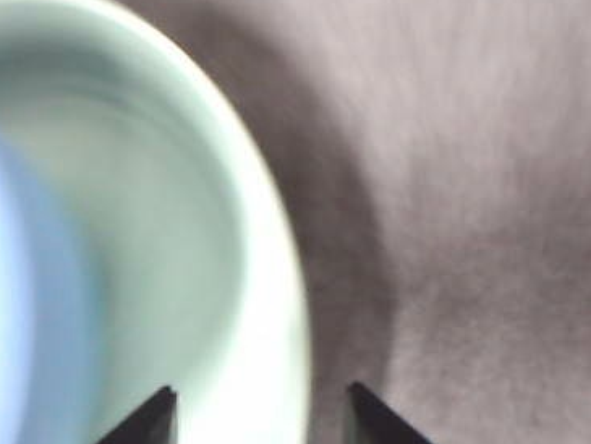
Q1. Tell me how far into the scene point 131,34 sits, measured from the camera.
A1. 0.174 metres.

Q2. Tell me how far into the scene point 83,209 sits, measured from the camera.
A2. 0.204 metres.

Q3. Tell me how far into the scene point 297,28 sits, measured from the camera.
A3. 0.185 metres.

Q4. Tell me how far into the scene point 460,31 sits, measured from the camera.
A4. 0.168 metres.

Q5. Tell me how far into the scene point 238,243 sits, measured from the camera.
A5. 0.172 metres.

